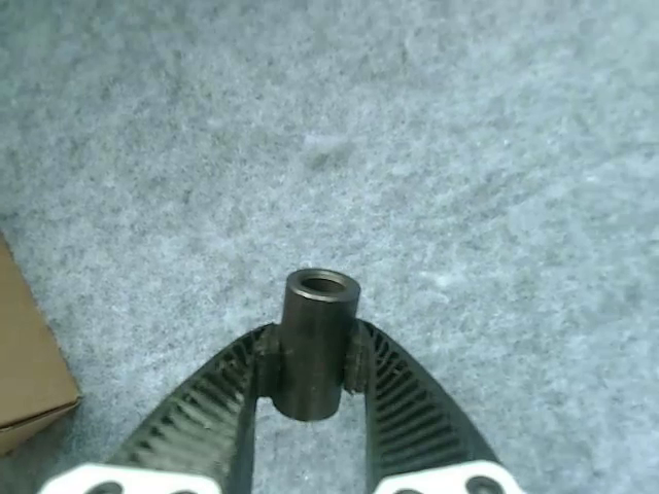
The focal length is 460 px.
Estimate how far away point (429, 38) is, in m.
0.153
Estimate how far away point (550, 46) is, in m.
0.145
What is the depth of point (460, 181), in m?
0.148
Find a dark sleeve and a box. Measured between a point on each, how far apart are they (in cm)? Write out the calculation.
Dark sleeve: at (316, 308), depth ≈ 10.5 cm
Box: at (26, 371), depth ≈ 15.7 cm
Offset across the image ≈ 10.4 cm
Depth offset = 15.7 - 10.5 = 5.2 cm
Distance = sqrt(offset across the image^2 + depth offset^2) = sqrt(10.4^2 + 5.2^2) = 11.6 cm
